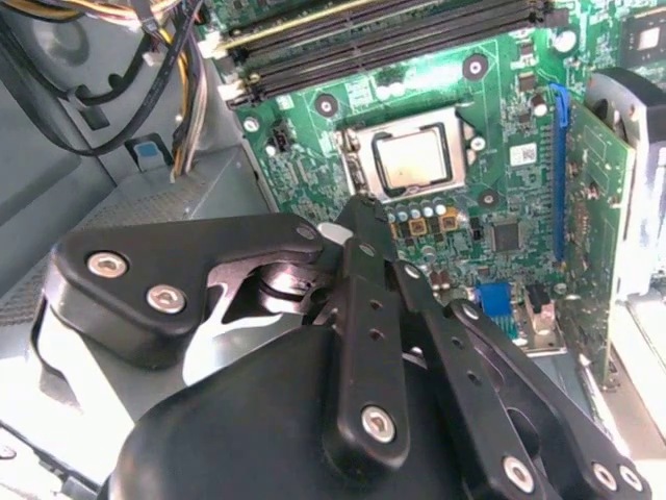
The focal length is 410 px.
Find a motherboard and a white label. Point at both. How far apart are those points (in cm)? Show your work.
Motherboard: pixel (440, 108), depth ≈ 20.8 cm
White label: pixel (523, 155), depth ≈ 22.0 cm
Gap across the image ≈ 5.3 cm
Depth gap = 22.0 - 20.8 = 1.2 cm
Straight-line distance = sqrt(gap across the image^2 + depth gap^2) = sqrt(5.3^2 + 1.2^2) = 5.4 cm
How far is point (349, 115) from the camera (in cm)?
22.0
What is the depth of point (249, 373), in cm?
7.0
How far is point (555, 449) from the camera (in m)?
0.087
